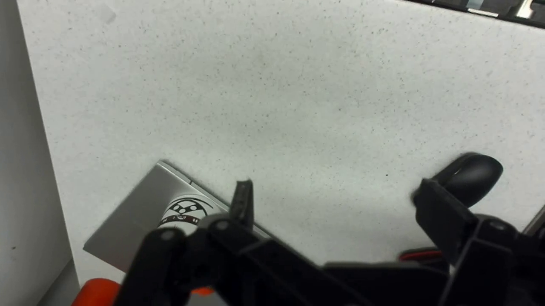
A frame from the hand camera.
Prompt: Estimate how far from the lens the cup at <182, 210> is.
Response: Approx. 15.7 inches

Prompt: Out of the shelf at <256, 106> and the spot at pixel <109, 233>, which is closer in?
Response: The shelf at <256, 106>

Prompt: Which of the two, the spot at pixel <462, 188> or the spot at pixel <176, 245>, is further from the camera?
Response: The spot at pixel <462, 188>

Prompt: Okay, the spot at pixel <111, 245> versus the spot at pixel <50, 73>: which one's closer to the camera?
Response: The spot at pixel <50, 73>

Prompt: distance from camera to the spot at pixel <412, 40>?
Response: Approx. 13.2 inches

Prompt: In this picture, how far from the camera is the spot at pixel <495, 84>?
Response: Approx. 13.9 inches

